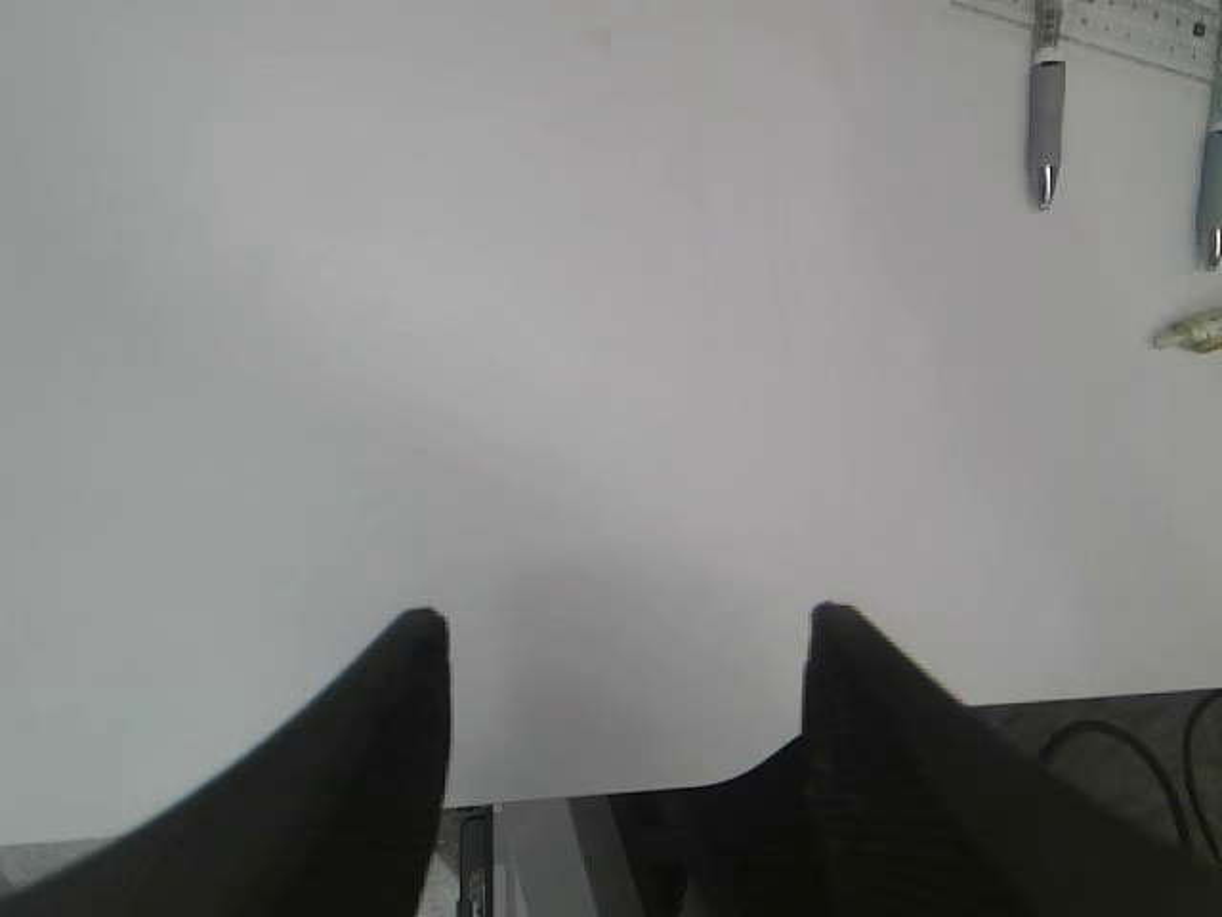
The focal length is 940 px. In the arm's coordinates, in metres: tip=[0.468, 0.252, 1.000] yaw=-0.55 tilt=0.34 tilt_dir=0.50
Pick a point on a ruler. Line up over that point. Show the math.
Ruler: pixel (1159, 33)
Where the gripper would land: (511, 464)
Error right in the picture ≈ 0.256 m
Error up in the picture ≈ 0.171 m
Picture right, in the arm's axes = (cos(yaw), sin(yaw)) = (cos(-0.55), sin(-0.55)) = (0.853, -0.523)
Picture up, in the arm's axes = (-sin(yaw), cos(yaw)) = (0.523, 0.853)
Move = error right × picture right + error up × picture up = 0.256 × (0.853, -0.523) + 0.171 × (0.523, 0.853) = (0.308, 0.012) m
New position = tip + move = (0.468, 0.252) + (0.308, 0.012) = (0.776, 0.264) m
Distance to move = √(0.308² + 0.012²) = 0.308 m
Lined up before moving (within 0.02 m)? 0.308 ≥ 0.02, so no
